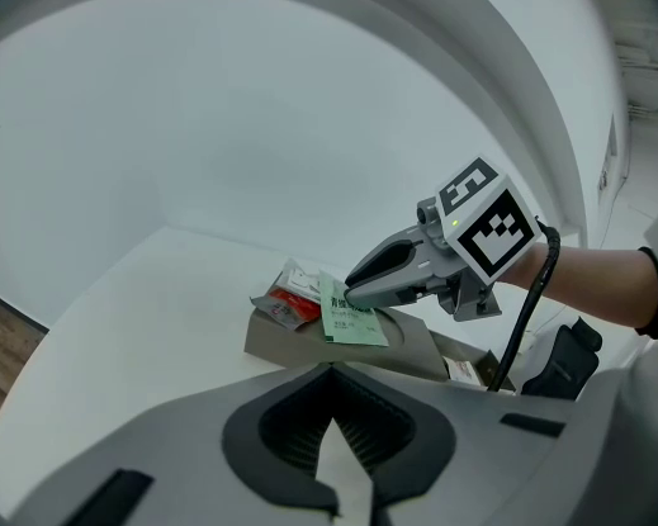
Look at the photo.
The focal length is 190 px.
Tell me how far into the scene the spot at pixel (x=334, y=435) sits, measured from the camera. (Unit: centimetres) 15.5 centimetres.
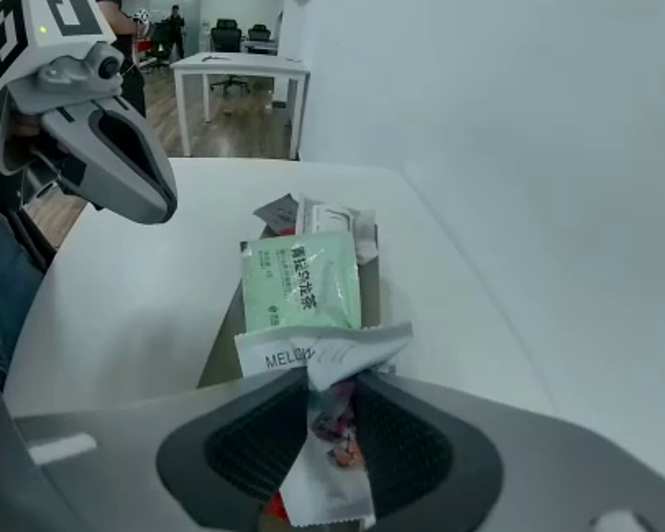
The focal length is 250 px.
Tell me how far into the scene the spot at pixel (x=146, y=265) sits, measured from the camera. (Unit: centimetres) 26.0 centimetres.
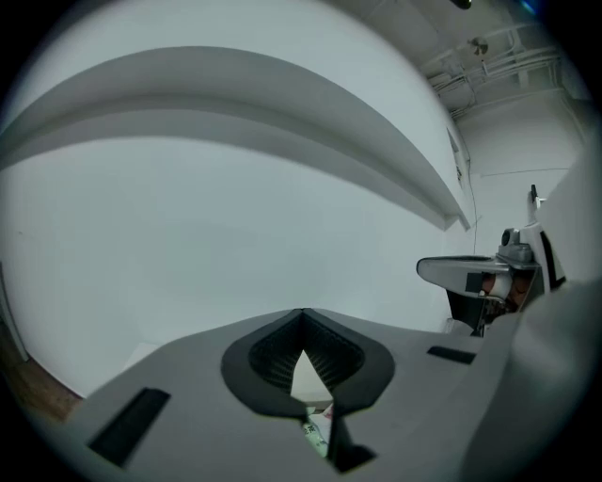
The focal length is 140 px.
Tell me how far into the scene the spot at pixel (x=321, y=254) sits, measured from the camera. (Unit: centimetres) 44.0 centimetres.
